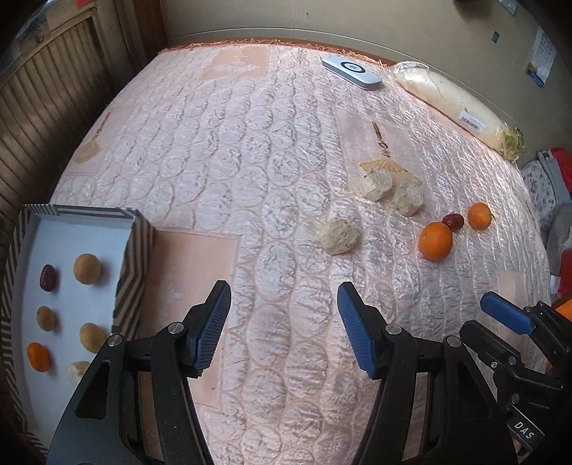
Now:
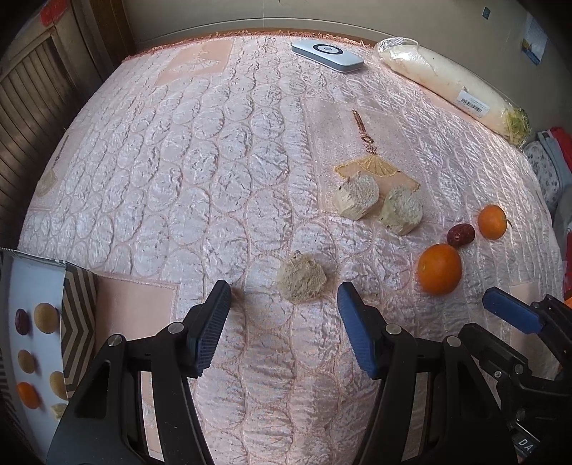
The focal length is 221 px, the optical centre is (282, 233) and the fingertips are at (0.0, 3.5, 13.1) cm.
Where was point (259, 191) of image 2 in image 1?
[305, 174]
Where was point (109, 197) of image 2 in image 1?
[168, 166]
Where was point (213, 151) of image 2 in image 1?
[266, 140]
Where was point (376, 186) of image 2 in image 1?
[391, 178]
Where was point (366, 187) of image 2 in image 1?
[383, 178]
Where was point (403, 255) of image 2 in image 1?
[408, 230]
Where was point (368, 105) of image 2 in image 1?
[384, 118]
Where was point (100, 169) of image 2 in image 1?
[156, 143]
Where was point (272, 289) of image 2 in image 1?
[316, 243]
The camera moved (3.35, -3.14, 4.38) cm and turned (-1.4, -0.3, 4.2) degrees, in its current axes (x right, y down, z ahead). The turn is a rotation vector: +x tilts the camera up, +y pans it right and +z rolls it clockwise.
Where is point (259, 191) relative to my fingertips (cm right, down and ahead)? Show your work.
In image 1: (305, 174)
Lens distortion: small
Corrected for the turn = (305, 174) rotated by (1.4, 0.3, -4.2) degrees = (302, 167)
Shift in x = 302 − 259 = 43 px
Pixels from centre = 302 − 282 = 20 px
Depth = (focal length × move right − pixels from centre × move ahead) / shift = (221 × 3.35 − 20 × 4.38) / 43 = (740.35 − 87.6) / 43 = 652.75 / 43 = 15.2 cm
Right of the camera = (x − centre x) × depth / focal length = (259 − 282) × 15.2 / 221 = -1.6 cm
Down from the camera = (y − centre y) × depth / focal length = (191 − 233) × 15.2 / 221 = -2.9 cm
Offset = (right, down, depth) − fingertips = (-1.6, -2.9, 15.2) − (0.0, 3.5, 13.1) = (-1.6, -6.4, 2.1) cm
Between the fingers? no
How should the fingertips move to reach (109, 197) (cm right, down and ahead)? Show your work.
In image 1: (168, 166)
Lens distortion: too large to triangulate
Depth ≈ 14.6 cm
Right of the camera ≈ -15.0 cm
Down from the camera ≈ -3.1 cm
Offset = (right, down, depth) − fingertips = (-15.0, -3.1, 14.6) − (0.0, 3.5, 13.1) = (-15.0, -6.6, 1.5) cm
Between the fingers? no
